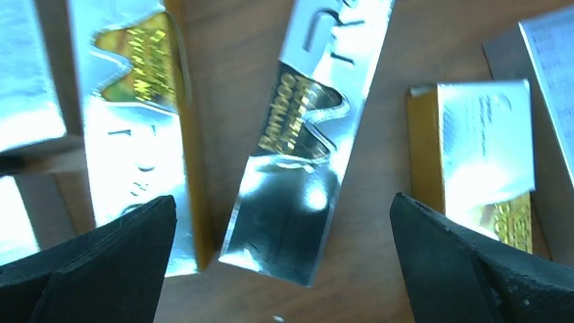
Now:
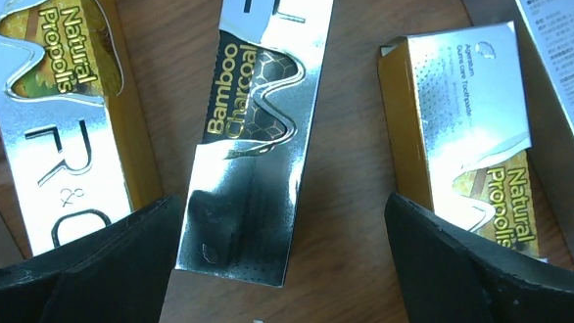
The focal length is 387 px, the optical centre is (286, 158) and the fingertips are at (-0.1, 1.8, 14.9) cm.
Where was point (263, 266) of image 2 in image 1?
[295, 266]
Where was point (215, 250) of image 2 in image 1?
[256, 248]
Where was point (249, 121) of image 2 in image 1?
[297, 141]
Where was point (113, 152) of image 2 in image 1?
[179, 155]
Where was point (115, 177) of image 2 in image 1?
[177, 177]
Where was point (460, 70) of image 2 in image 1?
[480, 118]
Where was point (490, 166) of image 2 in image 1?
[498, 202]
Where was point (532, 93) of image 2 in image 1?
[539, 143]
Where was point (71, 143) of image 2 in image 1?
[144, 143]
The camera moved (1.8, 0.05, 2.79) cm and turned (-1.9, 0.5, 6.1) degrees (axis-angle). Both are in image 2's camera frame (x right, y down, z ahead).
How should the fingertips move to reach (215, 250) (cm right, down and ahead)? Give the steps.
Match in image 1: (256, 248)
Lens distortion: small
Without the rotation = (256, 248) rotated by (1.9, -0.5, -6.1) degrees = (262, 237)
Parallax in x = 262 - 215 = 47 px
Pixels from centre = 262 - 286 = -24 px
Depth = (focal length * move right - pixels from centre * move ahead) / parallax = (387 * 1.8 - (-24) * 2.79) / 47 = (696.6 - (-66.96)) / 47 = 763.56 / 47 = 16.2 cm
Right of the camera = (x - centre x) * depth / focal length = (215 - 286) * 16.2 / 387 = -3.0 cm
Down from the camera = (y - centre y) * depth / focal length = (250 - 158) * 16.2 / 387 = 3.9 cm
From the fingertips = (right, down, depth) - fingertips = (-3.0, 3.9, 16.2) - (-0.1, 1.8, 14.9) = (-2.9, 2.1, 1.3) cm
Between the fingers? no
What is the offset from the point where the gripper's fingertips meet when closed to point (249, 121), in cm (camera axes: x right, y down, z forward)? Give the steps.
Match in image 1: (297, 141)
Lens distortion: small
Without the rotation = (297, 141) rotated by (1.9, -0.5, -6.1) degrees = (291, 127)
Parallax in x = 291 - 249 = 42 px
Pixels from centre = 291 - 286 = 5 px
Depth = (focal length * move right - pixels from centre * move ahead) / parallax = (387 * 1.8 - 5 * 2.79) / 42 = (696.6 - 13.95) / 42 = 682.65 / 42 = 16.3 cm
Right of the camera = (x - centre x) * depth / focal length = (249 - 286) * 16.3 / 387 = -1.6 cm
Down from the camera = (y - centre y) * depth / focal length = (121 - 158) * 16.3 / 387 = -1.6 cm
From the fingertips = (right, down, depth) - fingertips = (-1.6, -1.6, 16.3) - (-0.1, 1.8, 14.9) = (-1.5, -3.4, 1.4) cm
Between the fingers? no
